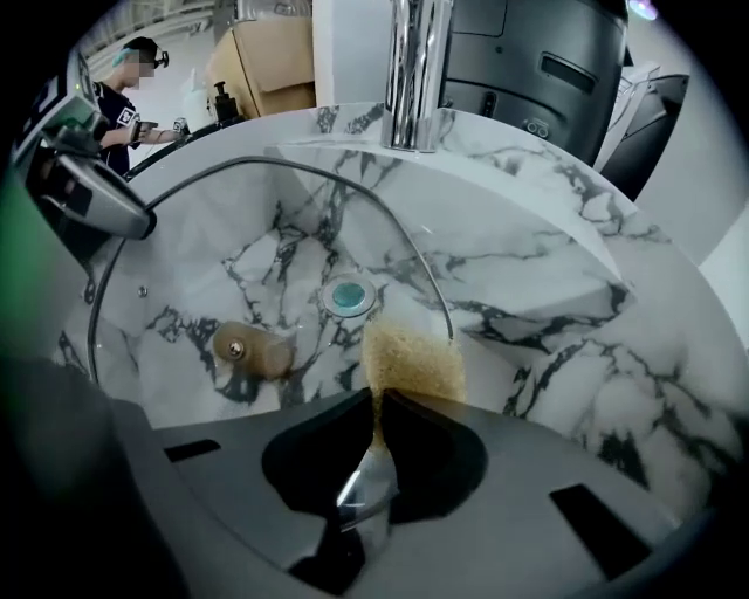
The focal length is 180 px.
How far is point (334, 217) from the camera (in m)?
0.19
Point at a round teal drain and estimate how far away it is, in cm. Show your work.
Location: (349, 294)
Endpoints: (332, 295), (364, 295)
Apparent span = 364 - 332 = 32 px
True span: about 3.5 cm
Distance = focal length * true span / apparent span = 180 * 3.5 / 32 = 19.7 cm
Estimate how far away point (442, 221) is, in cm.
11.3
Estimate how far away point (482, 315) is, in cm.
14.3
